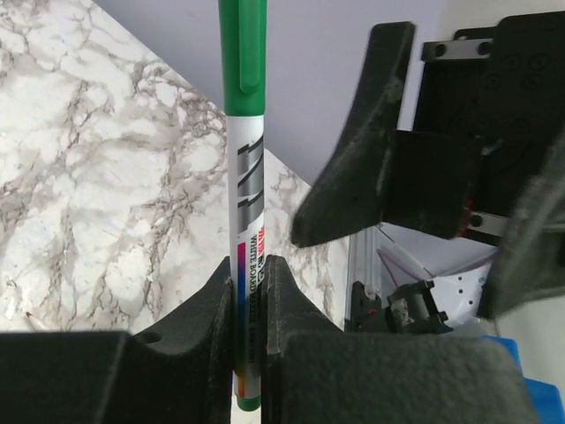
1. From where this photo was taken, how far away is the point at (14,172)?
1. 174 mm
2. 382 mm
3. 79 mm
2
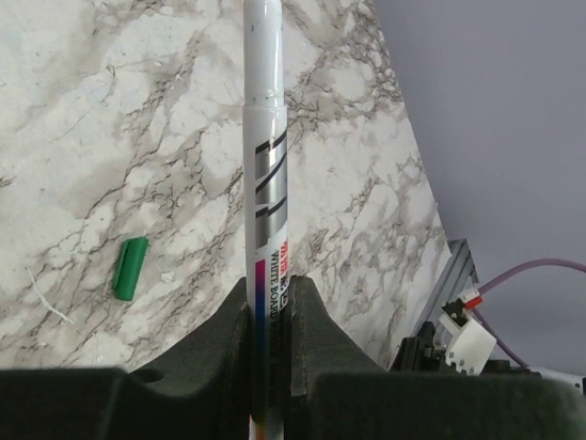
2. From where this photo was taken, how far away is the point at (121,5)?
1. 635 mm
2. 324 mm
2
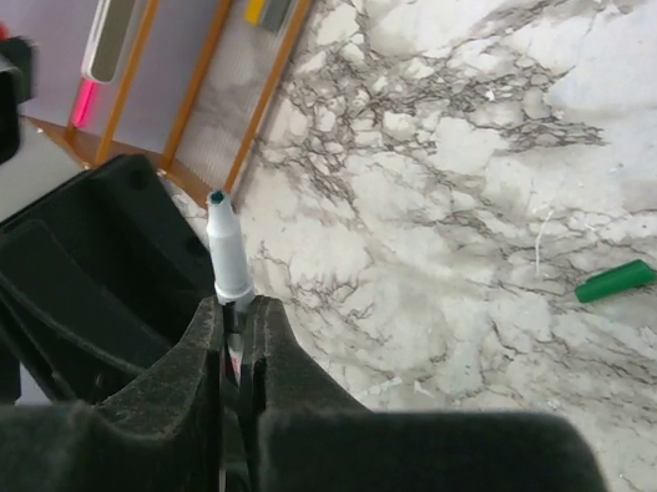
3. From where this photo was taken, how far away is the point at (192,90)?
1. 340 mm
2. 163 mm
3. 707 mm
3
